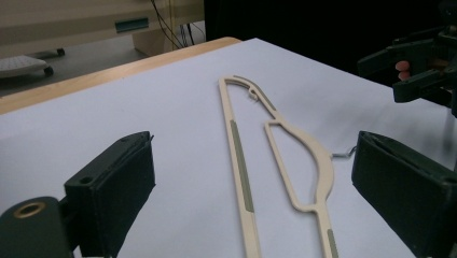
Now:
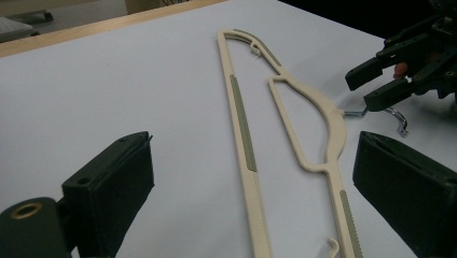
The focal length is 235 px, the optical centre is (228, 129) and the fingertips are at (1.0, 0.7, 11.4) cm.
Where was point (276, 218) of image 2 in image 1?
[271, 256]
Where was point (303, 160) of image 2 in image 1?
[295, 201]
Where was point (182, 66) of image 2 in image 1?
[187, 111]
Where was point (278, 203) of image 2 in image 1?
[273, 242]
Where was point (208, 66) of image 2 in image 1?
[211, 111]
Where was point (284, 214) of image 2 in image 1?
[277, 252]
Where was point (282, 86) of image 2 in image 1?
[277, 129]
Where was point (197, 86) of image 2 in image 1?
[201, 131]
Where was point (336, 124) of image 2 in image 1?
[325, 165]
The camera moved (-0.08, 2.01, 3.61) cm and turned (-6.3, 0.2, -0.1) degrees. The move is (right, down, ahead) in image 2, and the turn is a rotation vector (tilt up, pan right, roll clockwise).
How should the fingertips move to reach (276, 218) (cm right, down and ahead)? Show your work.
Match in image 1: (271, 256)
Lens distortion: small
Corrected for the turn = (271, 256) rotated by (6.3, -0.2, 0.1) degrees = (268, 224)
Disparity in x = 268 - 276 = -8 px, too small to triangulate
Estimated depth ≈ 18.5 cm
Right of the camera = (x - centre x) · depth / focal length = (276 - 228) · 18.5 / 235 = 3.8 cm
Down from the camera = (y - centre y) · depth / focal length = (218 - 129) · 18.5 / 235 = 7.0 cm
From the fingertips = (right, down, depth) - fingertips = (3.8, 7.0, 18.5) - (1.0, 0.7, 11.4) = (2.8, 6.3, 7.1) cm
Between the fingers? no
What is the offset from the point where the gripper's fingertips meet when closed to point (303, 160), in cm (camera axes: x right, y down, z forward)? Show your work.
Match in image 1: (295, 201)
Lens distortion: small
Corrected for the turn = (295, 201) rotated by (6.3, -0.2, 0.1) degrees = (292, 174)
Disparity in y = 174 - 160 = 14 px
Pixels from centre = 174 - 129 = 45 px
Depth = (focal length · move down - pixels from centre · move ahead) / disparity = (235 · 2.01 - 45 · 3.61) / 14 = (472.35 - 162.45) / 14 = 309.9 / 14 = 22.1 cm
Right of the camera = (x - centre x) · depth / focal length = (303 - 228) · 22.1 / 235 = 7.1 cm
Down from the camera = (y - centre y) · depth / focal length = (160 - 129) · 22.1 / 235 = 2.9 cm
From the fingertips = (right, down, depth) - fingertips = (7.1, 2.9, 22.1) - (1.0, 0.7, 11.4) = (6.1, 2.2, 10.7) cm
Between the fingers? no
